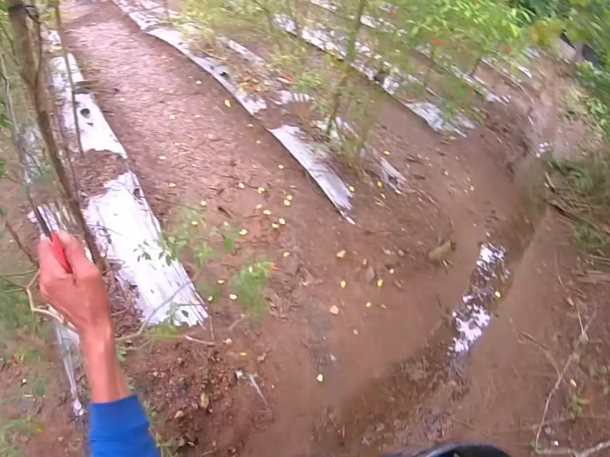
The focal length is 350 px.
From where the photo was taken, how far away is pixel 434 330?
169.3cm

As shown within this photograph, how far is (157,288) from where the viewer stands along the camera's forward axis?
1352 mm

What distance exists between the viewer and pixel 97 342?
1.115 feet

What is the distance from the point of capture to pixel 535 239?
2533mm

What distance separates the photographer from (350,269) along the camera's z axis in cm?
167.6

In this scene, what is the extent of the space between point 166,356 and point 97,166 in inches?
47.01

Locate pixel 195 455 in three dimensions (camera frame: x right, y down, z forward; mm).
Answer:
(-335, 785, 989)

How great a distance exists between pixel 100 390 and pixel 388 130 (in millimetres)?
2635

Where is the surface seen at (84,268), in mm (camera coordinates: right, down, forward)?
(-240, 41, 332)

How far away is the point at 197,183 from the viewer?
194.4 cm

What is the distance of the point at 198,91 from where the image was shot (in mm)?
2555

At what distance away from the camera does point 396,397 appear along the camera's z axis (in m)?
1.424

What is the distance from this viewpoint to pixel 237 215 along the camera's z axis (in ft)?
6.056

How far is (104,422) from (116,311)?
1035mm

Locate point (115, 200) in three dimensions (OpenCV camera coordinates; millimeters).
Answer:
(-940, -154, 1589)

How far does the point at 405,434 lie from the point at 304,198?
130.6cm

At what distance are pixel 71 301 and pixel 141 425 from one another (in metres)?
0.177

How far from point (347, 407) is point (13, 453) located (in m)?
1.424
